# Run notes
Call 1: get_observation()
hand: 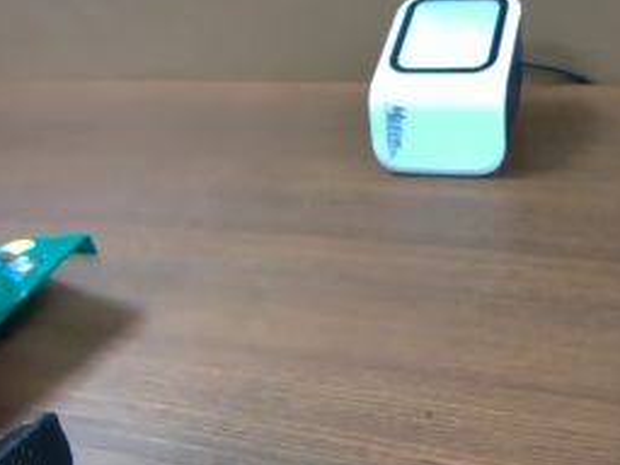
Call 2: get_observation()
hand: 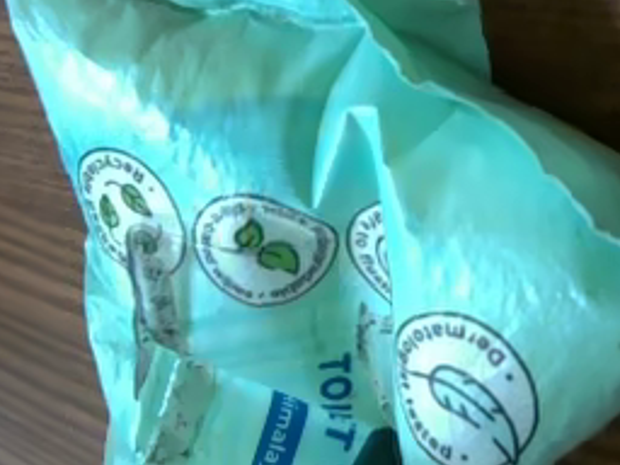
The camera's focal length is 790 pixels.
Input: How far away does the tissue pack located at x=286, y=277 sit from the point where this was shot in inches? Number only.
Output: 3.3
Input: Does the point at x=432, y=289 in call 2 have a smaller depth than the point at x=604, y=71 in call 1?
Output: Yes.
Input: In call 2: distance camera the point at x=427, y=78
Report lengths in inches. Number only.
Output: 2.5
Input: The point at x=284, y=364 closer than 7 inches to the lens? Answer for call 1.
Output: No.
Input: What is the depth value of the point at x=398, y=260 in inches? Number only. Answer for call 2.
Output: 2.6
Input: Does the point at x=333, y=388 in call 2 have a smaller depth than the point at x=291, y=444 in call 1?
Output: Yes.
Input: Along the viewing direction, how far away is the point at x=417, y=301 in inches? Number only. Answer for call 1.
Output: 16.1
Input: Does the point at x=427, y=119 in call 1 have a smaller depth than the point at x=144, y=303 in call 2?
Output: No.
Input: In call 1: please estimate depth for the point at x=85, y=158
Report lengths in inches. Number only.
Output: 25.5
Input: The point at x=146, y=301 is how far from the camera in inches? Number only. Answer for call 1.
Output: 18.1
